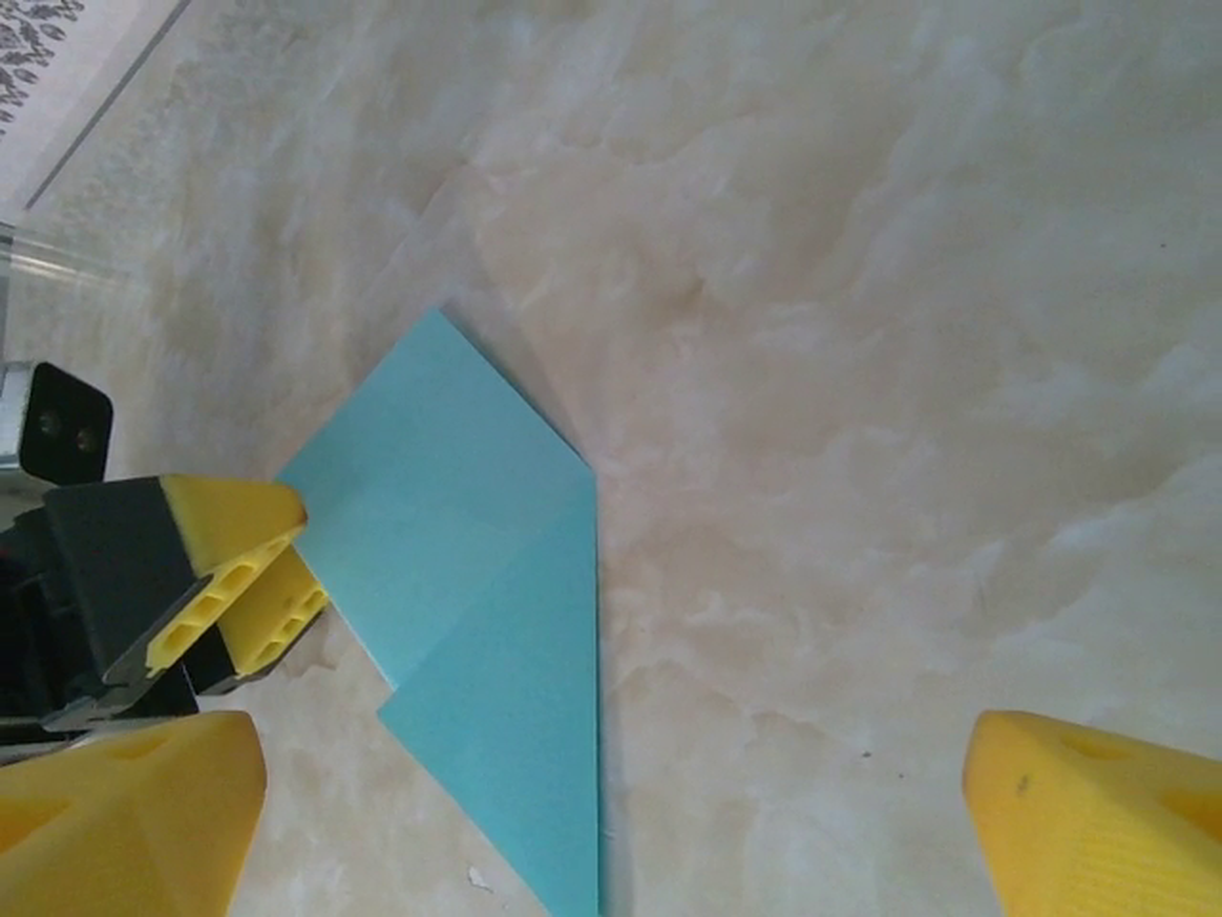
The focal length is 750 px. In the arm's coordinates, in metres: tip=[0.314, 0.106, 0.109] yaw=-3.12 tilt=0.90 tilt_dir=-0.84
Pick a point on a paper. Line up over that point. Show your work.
Paper: at (447, 543)
Spot straight below the gripper: (892, 686)
Error right in the picture: about -0.134 m
Error up in the picture: about 0.039 m
Picture right, in the arm's axes = (cos(yaw), sin(yaw)) = (cos(-3.12), sin(-3.12)) = (-1.000, -0.022)
Picture up, in the arm's axes = (-sin(yaw), cos(yaw)) = (0.022, -1.000)
Move = error right * picture right + error up * picture up = -0.134 * (-1.000, -0.022) + 0.039 * (0.022, -1.000) = (0.135, -0.036) m
New position = tip + move = (0.314, 0.106) + (0.135, -0.036) = (0.449, 0.070) m
Length of the move = sqrt(0.135^2 + (-0.036)^2) = 0.140 m
Lined up to begin with (within 0.02 m)? 0.140 >= 0.02, so no
